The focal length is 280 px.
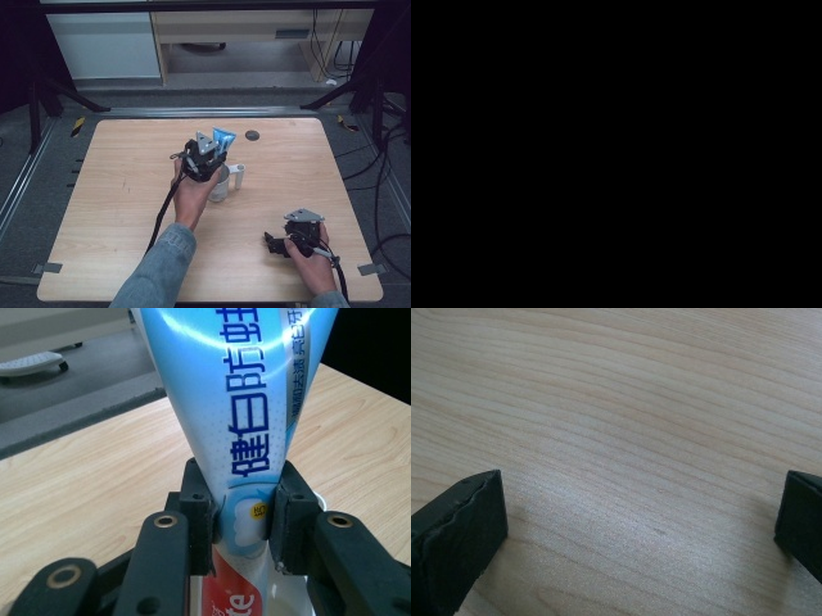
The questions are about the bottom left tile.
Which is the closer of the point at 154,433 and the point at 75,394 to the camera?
the point at 154,433

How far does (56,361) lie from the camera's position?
167.9 centimetres

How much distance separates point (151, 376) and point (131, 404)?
28.2 centimetres

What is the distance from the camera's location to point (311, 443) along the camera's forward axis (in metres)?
0.340

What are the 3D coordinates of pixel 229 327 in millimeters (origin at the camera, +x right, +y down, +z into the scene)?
(6, -32, 66)

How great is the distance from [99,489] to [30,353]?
1.211 m

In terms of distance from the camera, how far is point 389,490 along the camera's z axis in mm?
285

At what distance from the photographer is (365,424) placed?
0.362 metres

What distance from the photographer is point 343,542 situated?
0.202 ft

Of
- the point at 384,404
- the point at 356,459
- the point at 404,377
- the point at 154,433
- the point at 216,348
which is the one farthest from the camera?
the point at 404,377

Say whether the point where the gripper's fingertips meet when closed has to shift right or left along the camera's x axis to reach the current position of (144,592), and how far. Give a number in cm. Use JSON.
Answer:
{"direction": "left", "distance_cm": 2.1}

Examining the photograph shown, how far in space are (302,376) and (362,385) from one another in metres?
0.427

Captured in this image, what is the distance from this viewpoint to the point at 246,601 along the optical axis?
0.309ft

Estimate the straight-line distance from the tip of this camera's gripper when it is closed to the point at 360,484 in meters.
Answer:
0.237

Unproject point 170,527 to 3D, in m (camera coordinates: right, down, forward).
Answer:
(-0.009, 0.016, 0.068)

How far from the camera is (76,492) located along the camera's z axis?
0.987ft

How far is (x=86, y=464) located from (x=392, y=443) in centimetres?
36.7

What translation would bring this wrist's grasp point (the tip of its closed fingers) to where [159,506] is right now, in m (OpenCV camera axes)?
(-0.057, 0.037, 0.170)

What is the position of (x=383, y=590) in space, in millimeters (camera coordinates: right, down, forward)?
(31, 23, 48)

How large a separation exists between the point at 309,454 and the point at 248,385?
0.923 feet

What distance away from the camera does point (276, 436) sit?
76 mm

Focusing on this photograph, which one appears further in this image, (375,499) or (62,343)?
(62,343)

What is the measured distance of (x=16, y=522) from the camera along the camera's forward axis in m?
0.278

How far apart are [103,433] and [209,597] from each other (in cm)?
31.4

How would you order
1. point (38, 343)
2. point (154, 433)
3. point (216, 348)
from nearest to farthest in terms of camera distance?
point (216, 348)
point (154, 433)
point (38, 343)

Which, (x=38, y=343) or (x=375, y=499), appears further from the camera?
(x=38, y=343)

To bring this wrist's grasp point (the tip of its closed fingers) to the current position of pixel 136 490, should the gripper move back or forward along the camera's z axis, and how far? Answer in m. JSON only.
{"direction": "forward", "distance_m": 0.185}
